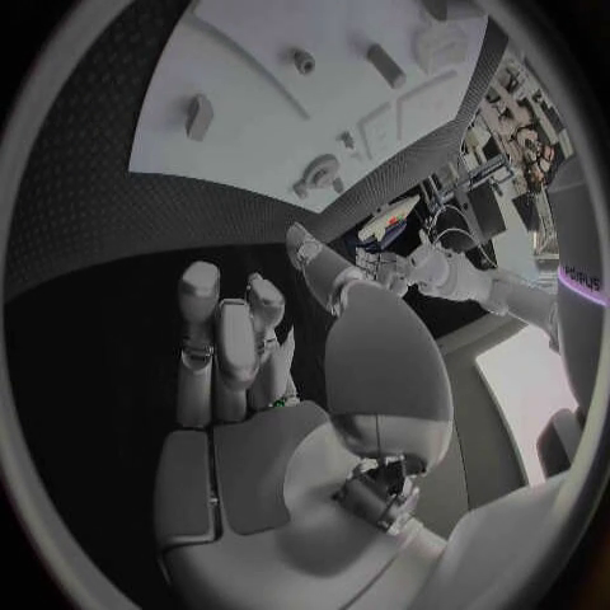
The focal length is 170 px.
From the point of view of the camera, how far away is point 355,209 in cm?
52.7

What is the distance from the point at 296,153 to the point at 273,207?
0.382 feet

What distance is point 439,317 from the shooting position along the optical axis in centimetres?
229.8

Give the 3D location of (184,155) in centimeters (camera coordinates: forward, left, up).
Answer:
(11.4, 10.7, 11.1)

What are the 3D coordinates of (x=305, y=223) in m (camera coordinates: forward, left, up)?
(0.441, -0.016, 0.177)

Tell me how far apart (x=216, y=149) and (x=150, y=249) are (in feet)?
0.503

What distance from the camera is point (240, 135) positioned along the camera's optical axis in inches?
5.14

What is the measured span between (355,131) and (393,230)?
5.747ft

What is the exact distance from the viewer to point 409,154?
301 millimetres

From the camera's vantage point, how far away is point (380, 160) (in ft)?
0.946

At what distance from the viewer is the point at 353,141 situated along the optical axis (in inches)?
7.47

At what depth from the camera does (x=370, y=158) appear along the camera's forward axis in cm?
26.3

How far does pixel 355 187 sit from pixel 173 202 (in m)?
0.386

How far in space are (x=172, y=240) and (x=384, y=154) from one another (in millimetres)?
402

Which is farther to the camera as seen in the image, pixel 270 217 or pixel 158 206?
pixel 270 217

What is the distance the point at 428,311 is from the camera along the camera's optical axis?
2.424m

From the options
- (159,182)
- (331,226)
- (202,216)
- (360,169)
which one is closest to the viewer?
(159,182)

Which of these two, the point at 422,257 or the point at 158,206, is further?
the point at 422,257

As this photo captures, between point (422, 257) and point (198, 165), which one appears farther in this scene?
point (422, 257)

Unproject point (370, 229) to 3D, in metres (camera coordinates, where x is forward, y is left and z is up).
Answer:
(1.427, -0.644, 0.553)

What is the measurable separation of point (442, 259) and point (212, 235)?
1.620 feet

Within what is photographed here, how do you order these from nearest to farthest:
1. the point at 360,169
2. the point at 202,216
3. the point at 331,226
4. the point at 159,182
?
the point at 159,182 < the point at 202,216 < the point at 360,169 < the point at 331,226

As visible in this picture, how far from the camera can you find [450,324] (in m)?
2.154
